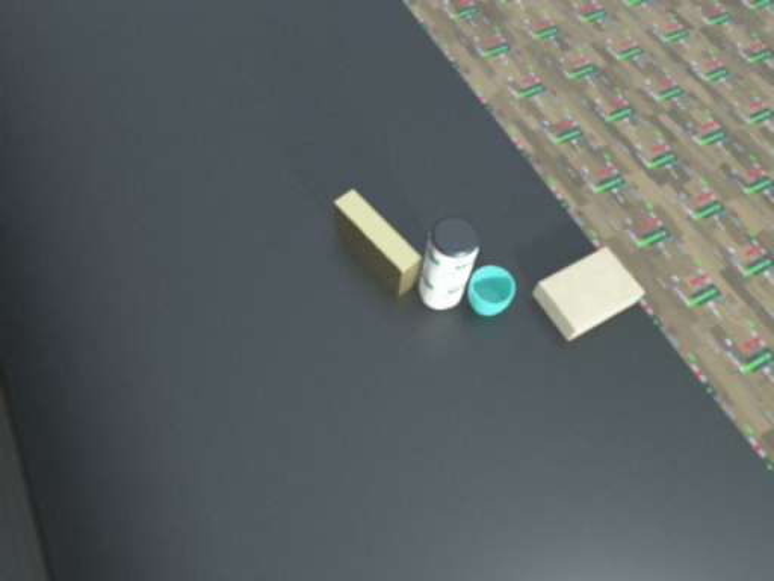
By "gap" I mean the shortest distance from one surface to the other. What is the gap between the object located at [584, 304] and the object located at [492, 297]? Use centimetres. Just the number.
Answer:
3.6
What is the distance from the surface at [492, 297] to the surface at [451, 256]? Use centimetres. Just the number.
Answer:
14.9
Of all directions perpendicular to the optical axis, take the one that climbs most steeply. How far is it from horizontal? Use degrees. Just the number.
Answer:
27
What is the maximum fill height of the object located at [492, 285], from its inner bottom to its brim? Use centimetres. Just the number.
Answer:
4.0
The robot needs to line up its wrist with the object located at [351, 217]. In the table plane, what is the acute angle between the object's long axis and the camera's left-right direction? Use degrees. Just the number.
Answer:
49
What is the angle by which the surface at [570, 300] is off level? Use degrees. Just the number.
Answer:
0
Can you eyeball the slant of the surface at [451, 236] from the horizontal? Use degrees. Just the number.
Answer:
0
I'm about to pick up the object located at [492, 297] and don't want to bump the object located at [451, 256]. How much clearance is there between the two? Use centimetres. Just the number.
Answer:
0.7
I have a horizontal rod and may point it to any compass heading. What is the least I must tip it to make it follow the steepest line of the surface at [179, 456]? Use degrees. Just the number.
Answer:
0
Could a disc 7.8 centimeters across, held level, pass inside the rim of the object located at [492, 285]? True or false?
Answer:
false
